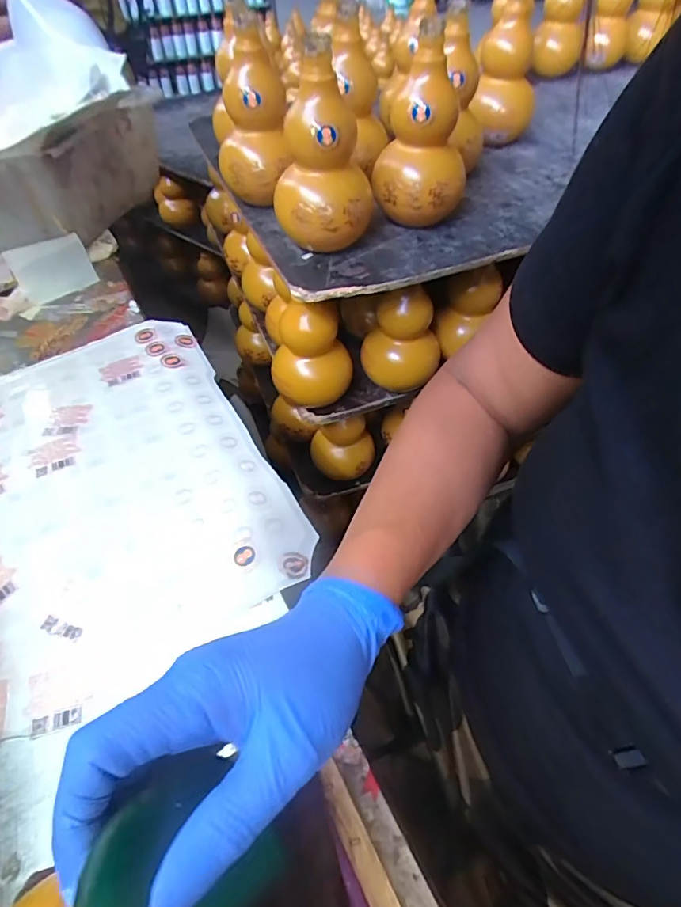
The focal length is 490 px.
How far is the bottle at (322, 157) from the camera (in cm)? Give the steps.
Edges: (328, 36), (297, 245)
True size ≈ 21.1 cm
Size in the image = √((328 - 297)² + (245 - 36)²) = 211 px
Depth = focal length · true size / size in the image = 490 · 21.1 / 211 = 49.0 cm
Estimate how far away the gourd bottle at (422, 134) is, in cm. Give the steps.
Edges: (424, 18), (424, 228)
True size ≈ 22.1 cm
Size in the image = 228 - 18 = 210 px
Depth = focal length · true size / size in the image = 490 · 22.1 / 210 = 51.6 cm
